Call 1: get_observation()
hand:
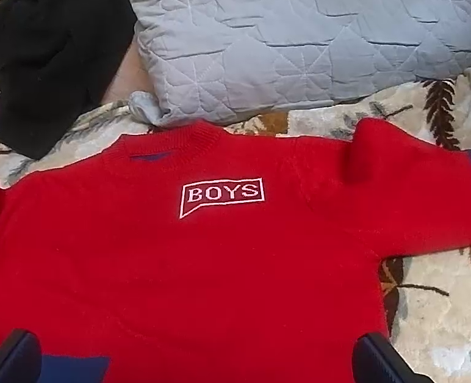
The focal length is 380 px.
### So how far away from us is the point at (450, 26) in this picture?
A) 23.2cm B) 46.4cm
B

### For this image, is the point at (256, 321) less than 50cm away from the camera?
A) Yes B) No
A

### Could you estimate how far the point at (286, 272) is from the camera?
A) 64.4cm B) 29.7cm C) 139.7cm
B

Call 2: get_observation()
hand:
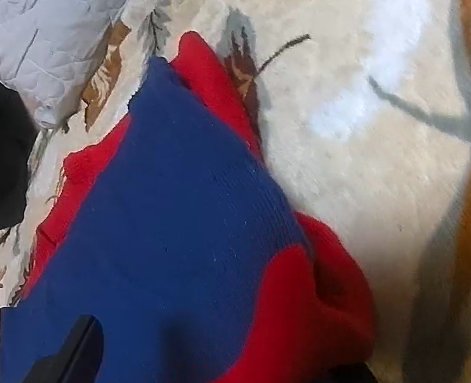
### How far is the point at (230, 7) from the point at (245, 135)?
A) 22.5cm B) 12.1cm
B

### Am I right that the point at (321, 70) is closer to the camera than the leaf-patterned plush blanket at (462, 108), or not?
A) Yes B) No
B

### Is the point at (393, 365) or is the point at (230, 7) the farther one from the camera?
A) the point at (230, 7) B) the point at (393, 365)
A

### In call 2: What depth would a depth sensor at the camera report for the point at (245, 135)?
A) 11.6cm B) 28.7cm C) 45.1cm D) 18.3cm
D

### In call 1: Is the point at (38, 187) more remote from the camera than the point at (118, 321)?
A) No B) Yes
B

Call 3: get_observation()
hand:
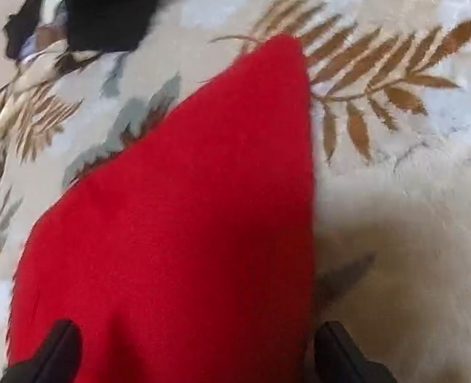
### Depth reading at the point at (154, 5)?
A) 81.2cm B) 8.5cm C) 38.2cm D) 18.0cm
C

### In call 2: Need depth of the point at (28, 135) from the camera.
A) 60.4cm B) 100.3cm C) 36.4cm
A

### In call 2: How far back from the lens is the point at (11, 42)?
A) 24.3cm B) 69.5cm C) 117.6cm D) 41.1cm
D

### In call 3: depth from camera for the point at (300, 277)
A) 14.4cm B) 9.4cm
A

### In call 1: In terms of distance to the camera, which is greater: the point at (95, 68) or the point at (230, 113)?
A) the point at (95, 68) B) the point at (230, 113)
A

